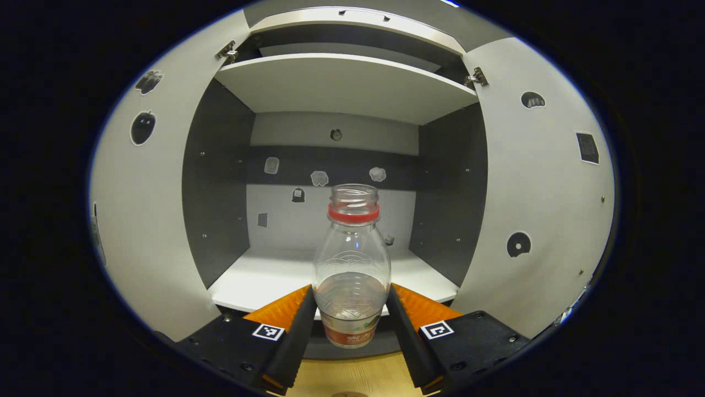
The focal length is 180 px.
The spot at pixel (343, 304) to the spot at pixel (235, 223), how far (millimetres)? Digits only.
Answer: 384
At what distance from the camera does the spot at pixel (387, 146) appear (millimetres)? Digits only.
Answer: 466
How far off is the spot at pixel (447, 105) from whoever took this picture (millimetres)? Digits only.
Answer: 285
Estimate the distance from the camera to the spot at pixel (361, 305). (Unit: millimetres) Digits only.
Answer: 98
How far apart are the spot at pixel (466, 144) and the spot at pixel (419, 169) in real space, point to point (millimetres)? Digits only.
Answer: 204
In this image, which is closer: the spot at pixel (466, 144) or the spot at pixel (343, 304)?
Answer: spot at pixel (343, 304)
Of the spot at pixel (419, 169) and the spot at pixel (235, 223), is the latter farther from the camera?
Answer: No.
